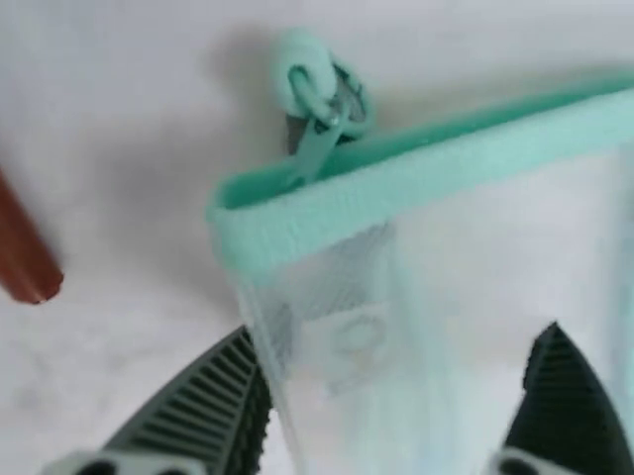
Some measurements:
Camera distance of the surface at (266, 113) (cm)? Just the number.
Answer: 11.5
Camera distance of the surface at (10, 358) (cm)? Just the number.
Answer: 12.8
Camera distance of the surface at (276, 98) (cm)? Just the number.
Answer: 11.2
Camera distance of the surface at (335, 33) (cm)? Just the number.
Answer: 11.1
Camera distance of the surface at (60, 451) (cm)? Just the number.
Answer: 14.1
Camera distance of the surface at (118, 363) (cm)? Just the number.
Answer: 13.3
